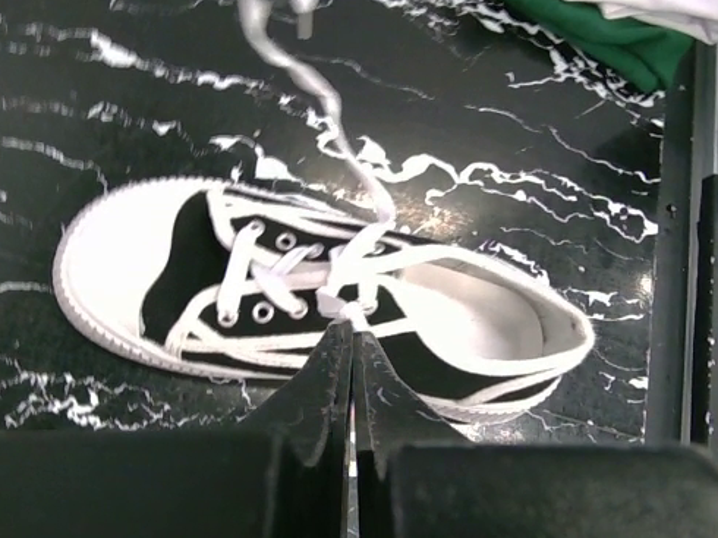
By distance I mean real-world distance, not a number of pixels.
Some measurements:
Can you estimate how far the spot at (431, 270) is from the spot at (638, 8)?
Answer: 26.0 centimeters
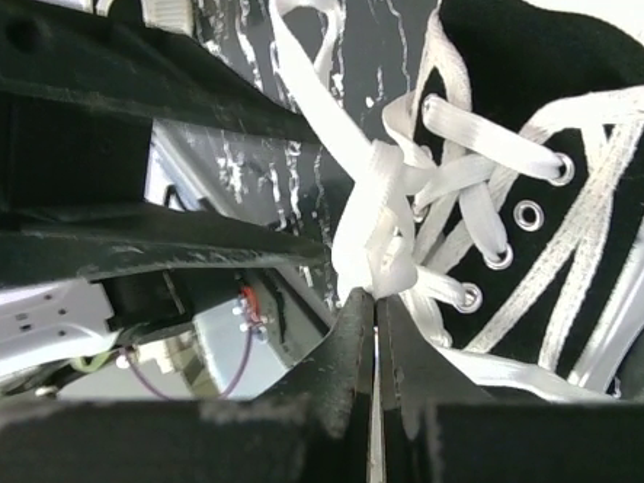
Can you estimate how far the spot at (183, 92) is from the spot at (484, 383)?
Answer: 10.7 centimeters
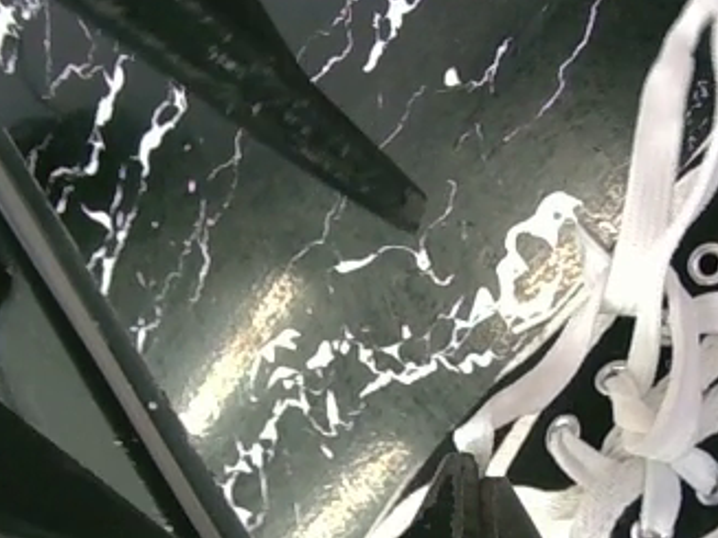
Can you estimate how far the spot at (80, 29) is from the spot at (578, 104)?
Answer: 24.9 centimeters
